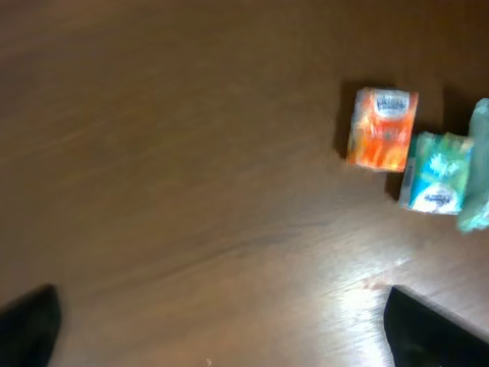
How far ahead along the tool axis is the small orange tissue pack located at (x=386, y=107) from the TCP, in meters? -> approx. 0.251 meters
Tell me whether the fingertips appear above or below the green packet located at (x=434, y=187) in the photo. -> below
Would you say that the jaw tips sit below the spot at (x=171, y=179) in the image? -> yes
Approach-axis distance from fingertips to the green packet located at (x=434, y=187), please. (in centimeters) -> approx. 22.5 centimeters
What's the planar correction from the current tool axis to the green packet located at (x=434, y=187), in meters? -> right by 0.214 meters, down by 0.068 meters
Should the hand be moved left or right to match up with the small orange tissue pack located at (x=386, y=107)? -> right
